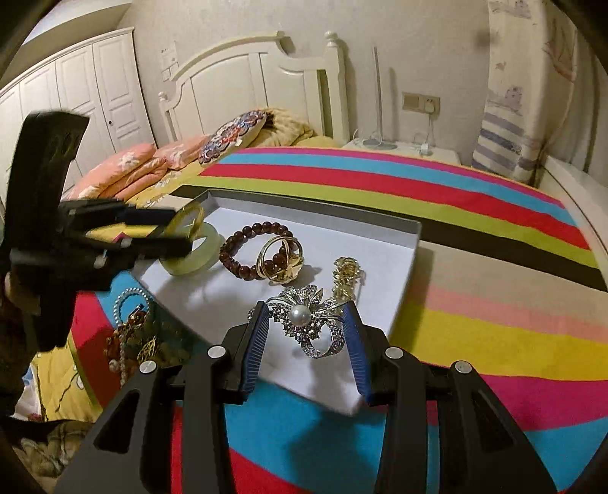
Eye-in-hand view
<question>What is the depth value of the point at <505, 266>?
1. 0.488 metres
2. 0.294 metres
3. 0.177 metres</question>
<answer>3</answer>
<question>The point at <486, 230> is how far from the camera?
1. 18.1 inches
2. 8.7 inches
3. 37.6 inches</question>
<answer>2</answer>
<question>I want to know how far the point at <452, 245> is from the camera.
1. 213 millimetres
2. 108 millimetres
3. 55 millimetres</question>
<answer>1</answer>
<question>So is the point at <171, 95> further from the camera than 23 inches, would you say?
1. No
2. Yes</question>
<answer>2</answer>
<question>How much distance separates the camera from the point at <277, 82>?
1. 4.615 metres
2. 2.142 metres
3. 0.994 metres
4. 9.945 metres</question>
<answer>3</answer>
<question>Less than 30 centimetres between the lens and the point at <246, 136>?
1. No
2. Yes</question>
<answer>1</answer>
